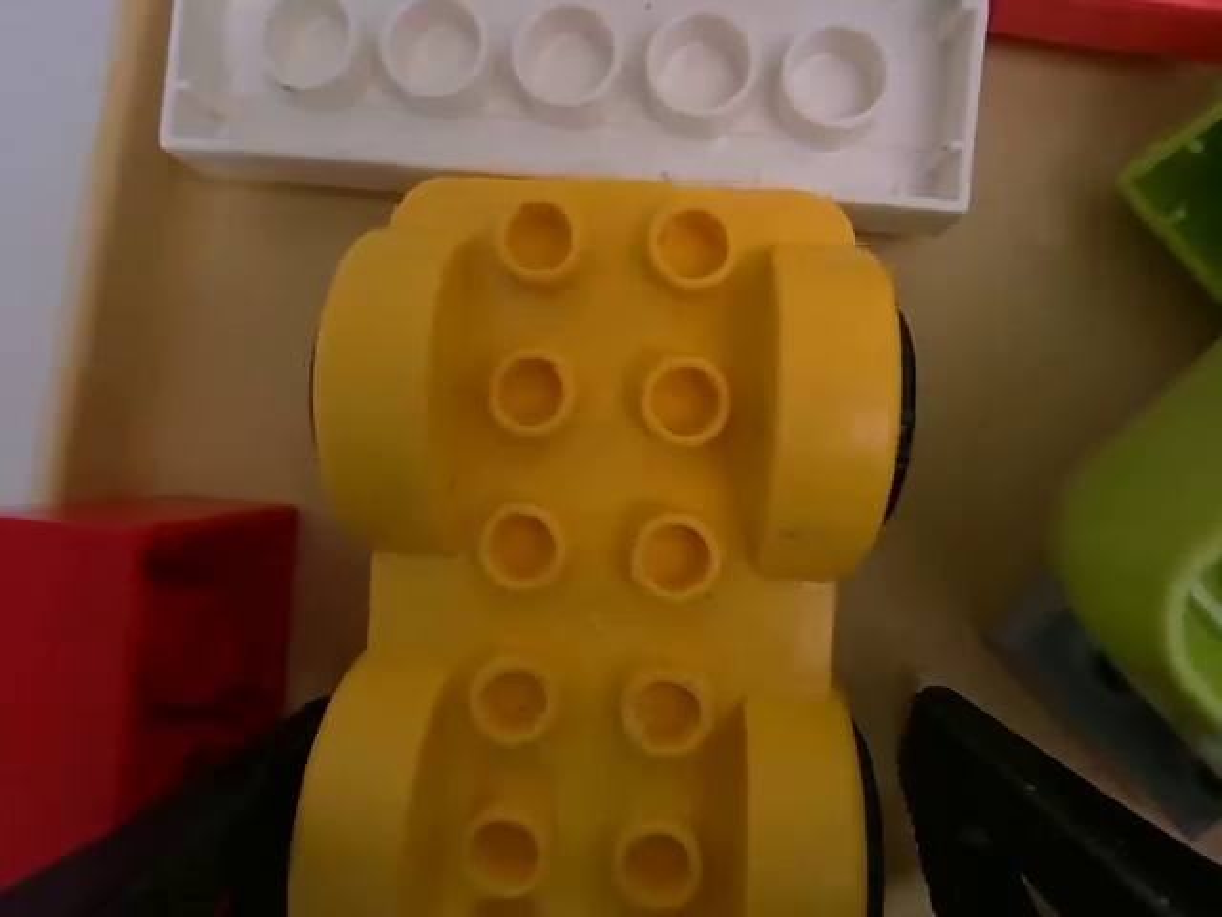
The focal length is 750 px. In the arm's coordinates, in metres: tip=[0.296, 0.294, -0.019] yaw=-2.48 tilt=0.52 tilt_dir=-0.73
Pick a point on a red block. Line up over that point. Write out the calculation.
Red block: at (146, 610)
Going straight down, the gripper lands at: (631, 736)
Gap right in the picture ≈ -0.045 m
Gap up in the picture ≈ 0.020 m
Picture right, in the arm's axes = (cos(yaw), sin(yaw)) = (cos(-2.48), sin(-2.48)) = (-0.789, -0.614)
Picture up, in the arm's axes = (-sin(yaw), cos(yaw)) = (0.614, -0.789)
Move = gap right × picture right + gap up × picture up = -0.045 × (-0.789, -0.614) + 0.020 × (0.614, -0.789) = (0.048, 0.012) m
Target = tip + move = (0.296, 0.294) + (0.048, 0.012) = (0.344, 0.306) m
Distance to move = √(0.048² + 0.012²) = 0.049 m
Lined up before the move (within 0.02 m)? 0.049 ≥ 0.02, so no
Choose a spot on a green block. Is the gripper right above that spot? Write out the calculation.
Green block: at (1173, 186)
Going straight down, the gripper lands at: (631, 736)
Gap right in the picture ≈ 0.066 m
Gap up in the picture ≈ 0.068 m
Picture right, in the arm's axes = (cos(yaw), sin(yaw)) = (cos(-2.48), sin(-2.48)) = (-0.789, -0.614)
Picture up, in the arm's axes = (-sin(yaw), cos(yaw)) = (0.614, -0.789)
Move = gap right × picture right + gap up × picture up = 0.066 × (-0.789, -0.614) + 0.068 × (0.614, -0.789) = (-0.010, -0.094) m
Target = tip + move = (0.296, 0.294) + (-0.010, -0.094) = (0.286, 0.200) m
Distance to move = √((-0.010)² + (-0.094)²) = 0.095 m
Lined up (within 0.02 m)? 0.095 ≥ 0.02, so no
